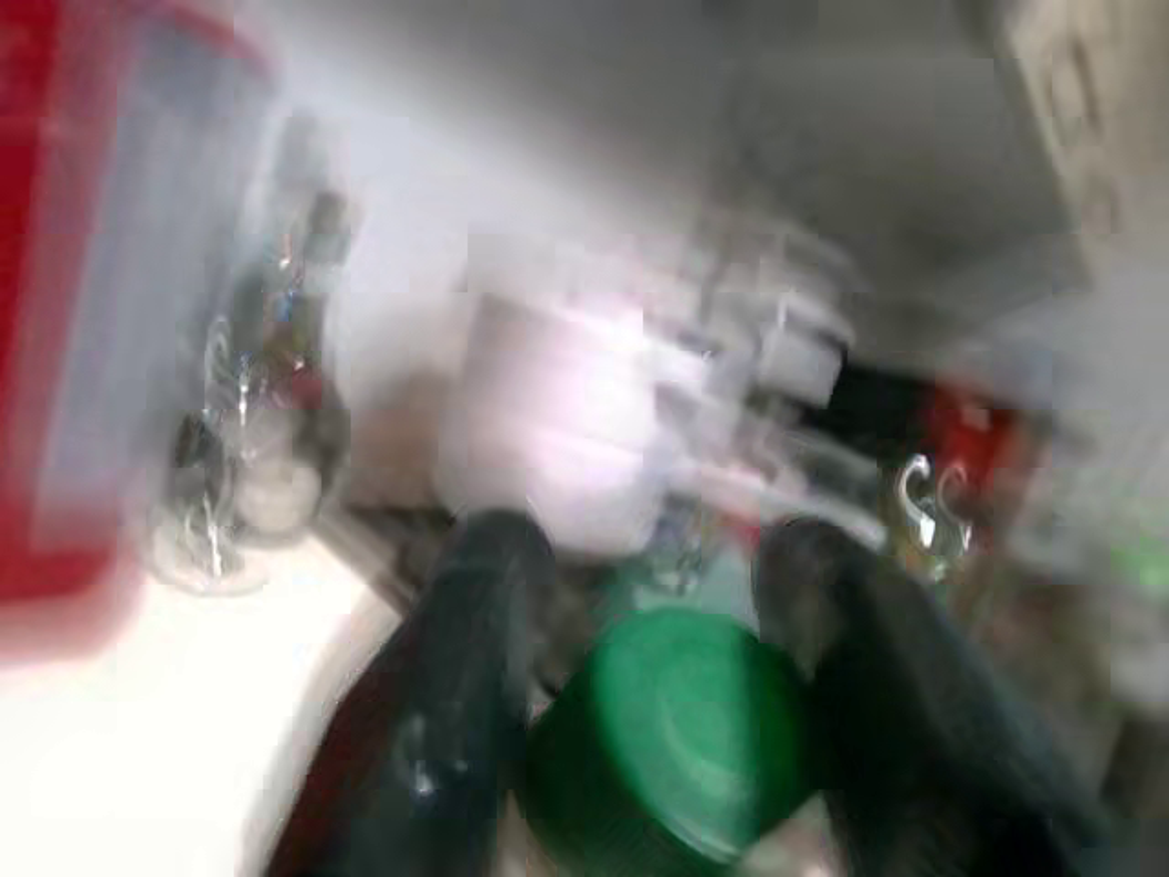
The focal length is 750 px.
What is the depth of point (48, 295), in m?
0.279
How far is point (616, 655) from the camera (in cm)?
7.5
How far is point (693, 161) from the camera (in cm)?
85.2
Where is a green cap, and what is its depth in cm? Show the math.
Location: (665, 731)
Endpoints: (530, 742), (813, 742)
Apparent size = 813 − 530 = 283 px
True size ≈ 2.9 cm
Depth = focal length × true size / apparent size = 750 × 2.9 / 283 = 7.7 cm
